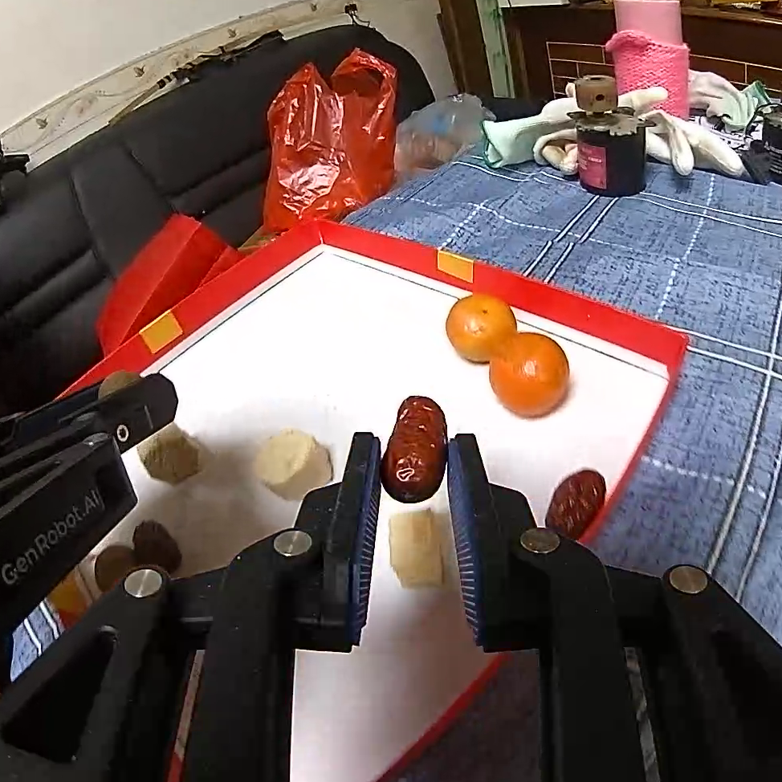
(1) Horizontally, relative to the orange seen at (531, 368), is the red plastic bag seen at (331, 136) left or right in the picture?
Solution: Left
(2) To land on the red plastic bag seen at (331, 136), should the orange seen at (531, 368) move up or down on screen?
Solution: Up
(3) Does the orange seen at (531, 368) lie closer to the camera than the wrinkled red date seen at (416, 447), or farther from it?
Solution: Farther
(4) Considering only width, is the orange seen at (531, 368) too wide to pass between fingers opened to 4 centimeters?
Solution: Nope
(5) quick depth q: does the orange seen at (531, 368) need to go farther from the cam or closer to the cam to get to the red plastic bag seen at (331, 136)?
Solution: Farther
